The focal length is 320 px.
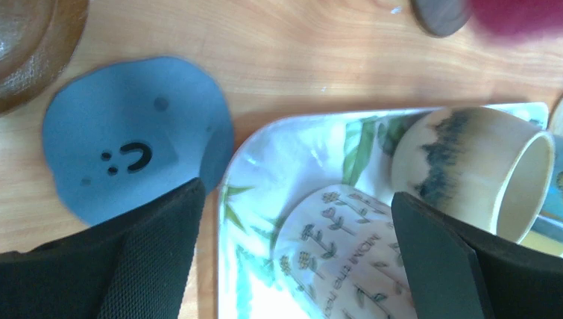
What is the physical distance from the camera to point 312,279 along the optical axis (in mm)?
169

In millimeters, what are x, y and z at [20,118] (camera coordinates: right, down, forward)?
(-101, -16, 129)

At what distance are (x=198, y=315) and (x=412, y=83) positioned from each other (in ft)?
0.753

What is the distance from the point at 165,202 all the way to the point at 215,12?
0.094 m

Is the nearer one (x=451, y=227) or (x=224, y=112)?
(x=451, y=227)

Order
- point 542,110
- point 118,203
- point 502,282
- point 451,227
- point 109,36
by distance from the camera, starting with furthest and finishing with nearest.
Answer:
point 542,110, point 118,203, point 109,36, point 451,227, point 502,282

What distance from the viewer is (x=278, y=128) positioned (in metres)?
0.189

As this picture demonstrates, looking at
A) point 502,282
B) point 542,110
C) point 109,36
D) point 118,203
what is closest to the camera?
point 502,282

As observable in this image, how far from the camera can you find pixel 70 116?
0.447 ft

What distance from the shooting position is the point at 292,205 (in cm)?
21.4

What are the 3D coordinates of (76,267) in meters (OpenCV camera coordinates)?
(-0.042, 0.022, 0.068)

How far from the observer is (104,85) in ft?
0.457

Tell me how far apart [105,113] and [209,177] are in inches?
2.34

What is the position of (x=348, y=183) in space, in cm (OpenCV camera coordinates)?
(5.0, 1.8, 23.8)

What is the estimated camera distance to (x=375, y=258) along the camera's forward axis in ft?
0.486

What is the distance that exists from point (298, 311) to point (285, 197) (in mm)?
105

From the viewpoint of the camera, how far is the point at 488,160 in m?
0.182

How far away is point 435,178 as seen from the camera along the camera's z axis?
0.657 ft

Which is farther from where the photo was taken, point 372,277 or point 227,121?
point 227,121

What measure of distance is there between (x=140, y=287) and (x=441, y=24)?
0.880 ft

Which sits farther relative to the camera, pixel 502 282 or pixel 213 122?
pixel 213 122

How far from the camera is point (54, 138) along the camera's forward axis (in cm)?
13.6

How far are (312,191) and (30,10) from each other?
0.549 ft
